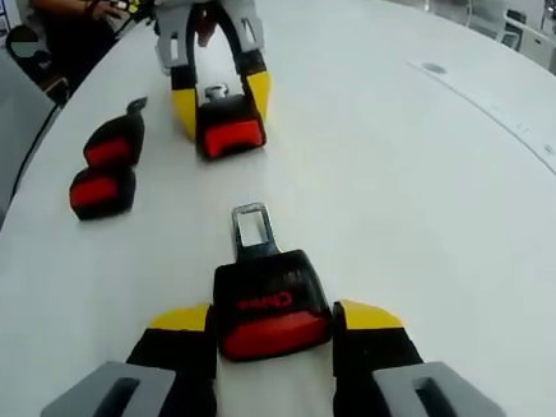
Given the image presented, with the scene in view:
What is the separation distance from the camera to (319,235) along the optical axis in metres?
0.165

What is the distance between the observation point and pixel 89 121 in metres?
0.311

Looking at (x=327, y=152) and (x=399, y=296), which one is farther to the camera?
(x=327, y=152)

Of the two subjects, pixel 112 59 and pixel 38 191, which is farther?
pixel 112 59

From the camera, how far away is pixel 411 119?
0.810ft

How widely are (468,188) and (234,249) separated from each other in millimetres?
187

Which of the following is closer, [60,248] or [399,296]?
[399,296]

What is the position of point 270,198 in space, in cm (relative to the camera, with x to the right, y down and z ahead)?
(-0.5, -0.7, 18.8)

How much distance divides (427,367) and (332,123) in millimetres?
227

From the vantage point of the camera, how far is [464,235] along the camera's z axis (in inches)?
6.00

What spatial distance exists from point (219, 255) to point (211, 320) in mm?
64

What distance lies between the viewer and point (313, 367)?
4.47 inches

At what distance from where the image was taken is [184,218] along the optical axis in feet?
0.591

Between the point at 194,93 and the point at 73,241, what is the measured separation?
0.163m

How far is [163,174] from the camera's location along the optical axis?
8.44 inches

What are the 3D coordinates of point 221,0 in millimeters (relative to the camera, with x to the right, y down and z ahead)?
(-47, -180, 180)

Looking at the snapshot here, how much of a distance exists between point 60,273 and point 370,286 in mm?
213

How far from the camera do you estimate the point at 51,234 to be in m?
0.175

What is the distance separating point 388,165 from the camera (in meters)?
0.202

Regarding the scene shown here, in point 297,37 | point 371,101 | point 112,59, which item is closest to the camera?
point 371,101

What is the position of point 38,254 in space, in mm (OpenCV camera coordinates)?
(-202, 44, 161)

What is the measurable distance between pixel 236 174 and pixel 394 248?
12.7 centimetres

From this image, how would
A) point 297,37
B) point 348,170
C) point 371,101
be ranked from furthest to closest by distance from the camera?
1. point 297,37
2. point 371,101
3. point 348,170
